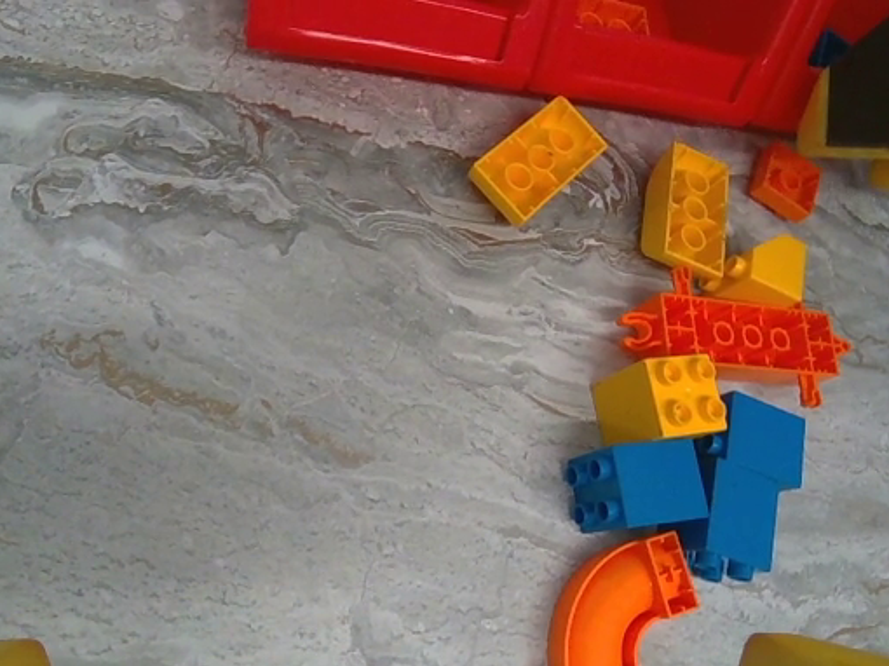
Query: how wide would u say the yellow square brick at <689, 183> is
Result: 1.5 inches.
